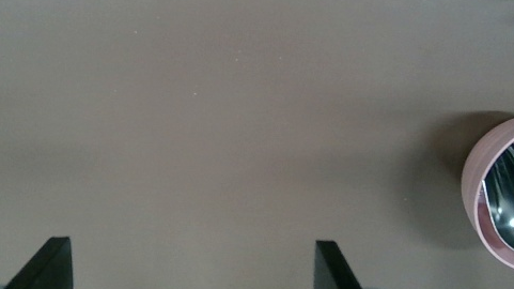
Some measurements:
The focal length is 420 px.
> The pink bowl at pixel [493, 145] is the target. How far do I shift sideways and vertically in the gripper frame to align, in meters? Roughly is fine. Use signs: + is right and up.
(0.32, -0.03)
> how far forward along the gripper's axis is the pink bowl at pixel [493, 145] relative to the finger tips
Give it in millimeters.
303
